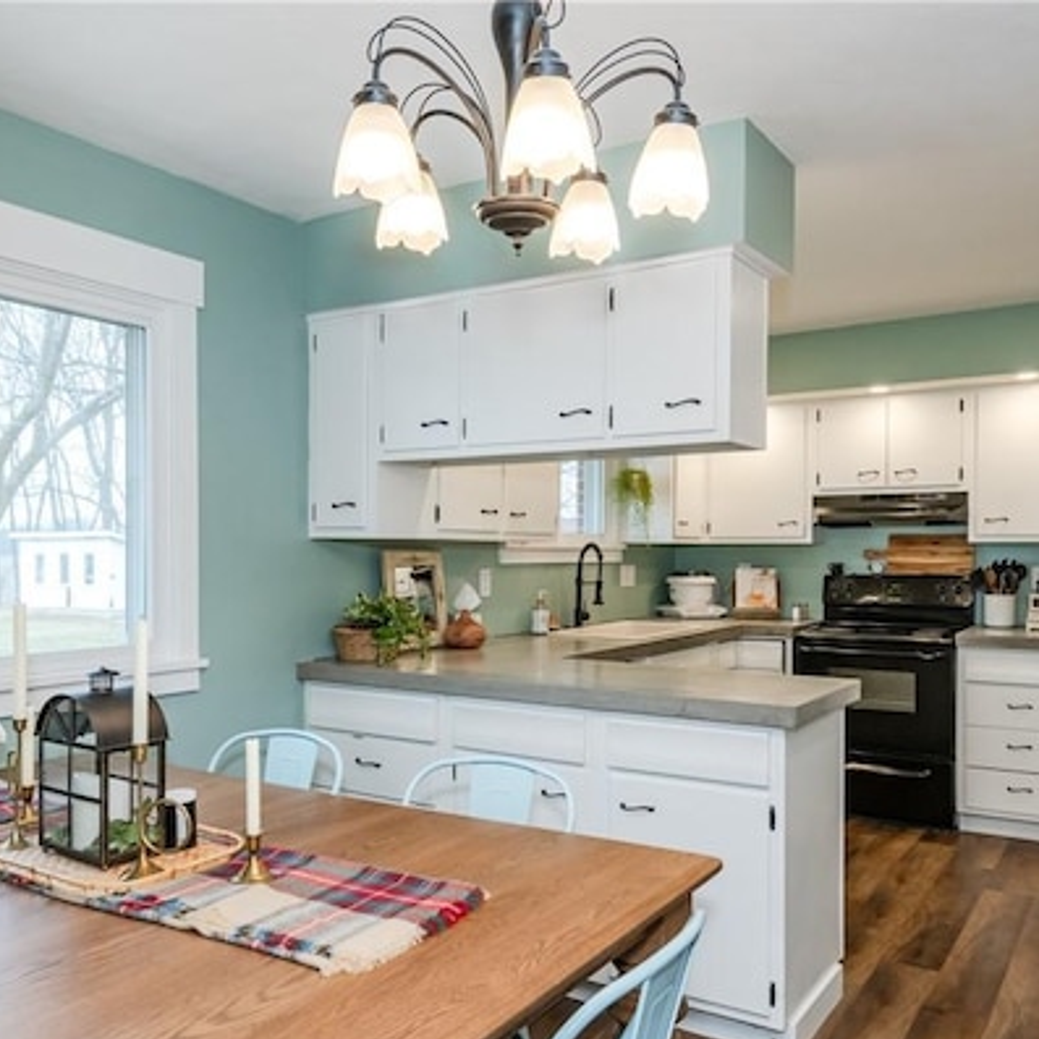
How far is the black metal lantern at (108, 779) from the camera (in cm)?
165.3
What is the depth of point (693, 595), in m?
5.504
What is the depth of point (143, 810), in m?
1.618
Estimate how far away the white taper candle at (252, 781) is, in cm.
154.5
